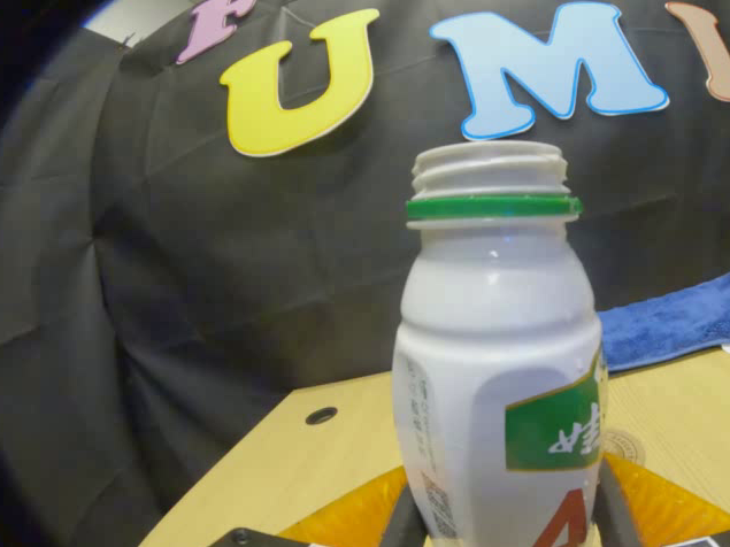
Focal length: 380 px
Calculate the distance from the spot at x=551, y=61 to the spot at x=300, y=445. Use centimeters.
=> 78.9 centimeters
Estimate the camera's range to the spot at x=573, y=344. Use centimeters.
=> 6.7 centimeters
Judging from the image, how far is the spot at x=573, y=344 from the spot at x=404, y=60, in centimeters?
=> 66.7 centimeters
Which of the spot at x=543, y=244 and the spot at x=253, y=456 is the camera farther from?
=> the spot at x=253, y=456
